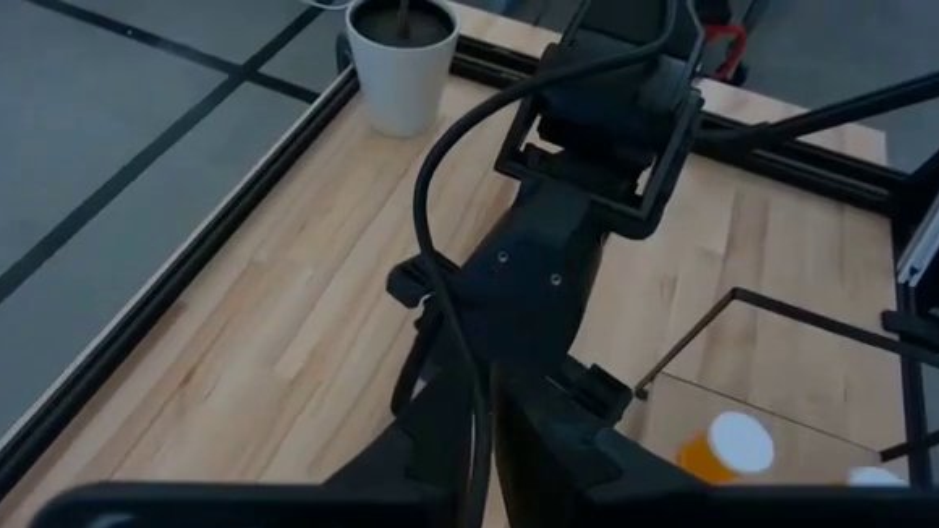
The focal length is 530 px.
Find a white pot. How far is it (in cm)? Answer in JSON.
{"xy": [405, 73], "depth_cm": 60.3}
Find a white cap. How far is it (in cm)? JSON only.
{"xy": [739, 438], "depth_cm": 38.5}
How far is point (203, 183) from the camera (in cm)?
173.5
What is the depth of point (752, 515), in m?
0.04
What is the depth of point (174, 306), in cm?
53.5
